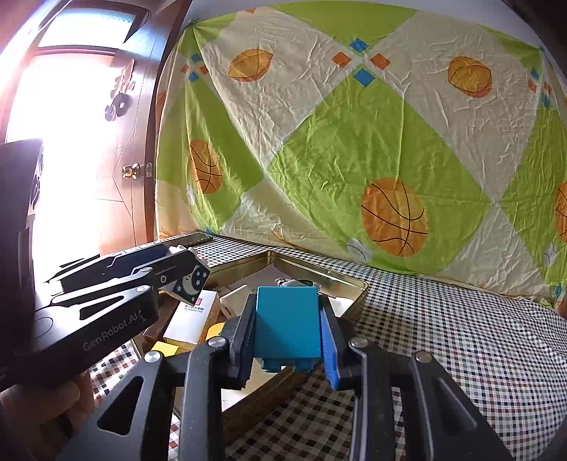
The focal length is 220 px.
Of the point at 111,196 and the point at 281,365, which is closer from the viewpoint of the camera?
the point at 281,365

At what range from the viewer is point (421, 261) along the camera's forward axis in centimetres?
40.6

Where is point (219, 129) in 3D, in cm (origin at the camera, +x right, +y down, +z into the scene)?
(-18.7, -32.3, 53.2)

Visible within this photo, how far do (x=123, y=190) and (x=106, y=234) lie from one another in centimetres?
41.3

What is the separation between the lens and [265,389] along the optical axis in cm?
13.2

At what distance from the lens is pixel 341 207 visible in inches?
17.81

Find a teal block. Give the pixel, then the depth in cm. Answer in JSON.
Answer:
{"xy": [287, 323], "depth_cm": 10.1}

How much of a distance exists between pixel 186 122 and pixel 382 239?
2.130ft

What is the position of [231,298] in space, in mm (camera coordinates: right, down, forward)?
(-69, 68, 263)

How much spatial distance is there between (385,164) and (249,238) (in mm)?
388

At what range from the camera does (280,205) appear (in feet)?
1.75

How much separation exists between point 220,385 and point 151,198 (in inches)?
32.27

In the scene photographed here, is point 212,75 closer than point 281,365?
No

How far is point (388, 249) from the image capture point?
434 millimetres

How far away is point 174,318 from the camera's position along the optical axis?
0.21 meters

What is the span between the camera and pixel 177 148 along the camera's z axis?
0.60 meters

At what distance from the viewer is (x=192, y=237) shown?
1.930ft
